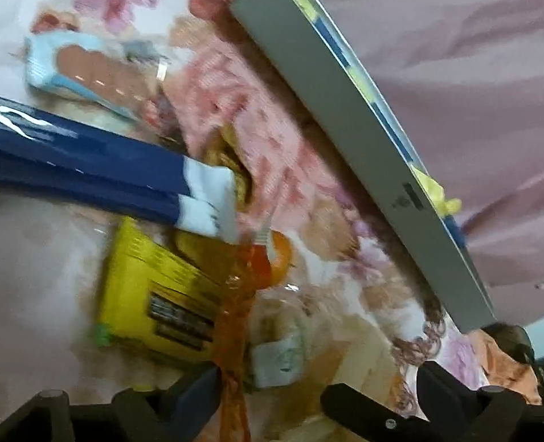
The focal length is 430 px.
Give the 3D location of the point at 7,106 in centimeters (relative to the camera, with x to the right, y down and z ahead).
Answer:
(-10.6, -4.8, 14.3)

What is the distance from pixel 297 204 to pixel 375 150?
0.238ft

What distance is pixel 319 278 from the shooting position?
13.02 inches

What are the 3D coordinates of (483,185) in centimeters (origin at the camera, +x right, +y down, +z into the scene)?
(36.6, -6.9, 67.6)

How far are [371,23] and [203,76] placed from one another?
13.86 inches

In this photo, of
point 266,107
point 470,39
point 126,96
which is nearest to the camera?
point 126,96

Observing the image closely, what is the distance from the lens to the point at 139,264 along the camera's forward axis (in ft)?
0.58

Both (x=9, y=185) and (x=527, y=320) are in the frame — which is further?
(x=527, y=320)

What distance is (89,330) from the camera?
0.16 meters

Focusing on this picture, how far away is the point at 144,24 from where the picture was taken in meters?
0.26

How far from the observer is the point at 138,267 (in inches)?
6.94

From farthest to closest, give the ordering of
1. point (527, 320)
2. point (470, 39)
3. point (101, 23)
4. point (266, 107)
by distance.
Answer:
point (527, 320)
point (470, 39)
point (266, 107)
point (101, 23)

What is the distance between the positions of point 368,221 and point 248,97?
133 mm

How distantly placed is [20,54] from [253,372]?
0.680 ft

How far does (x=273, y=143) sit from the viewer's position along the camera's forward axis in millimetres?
296

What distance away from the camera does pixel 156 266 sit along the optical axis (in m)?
0.18

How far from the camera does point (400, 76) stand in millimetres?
554

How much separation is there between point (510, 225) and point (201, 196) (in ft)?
2.21

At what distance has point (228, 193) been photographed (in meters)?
0.23

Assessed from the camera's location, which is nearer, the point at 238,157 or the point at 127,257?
the point at 127,257

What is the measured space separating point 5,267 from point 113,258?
47mm

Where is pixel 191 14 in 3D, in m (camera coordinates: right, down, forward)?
(-0.057, -0.141, 0.262)
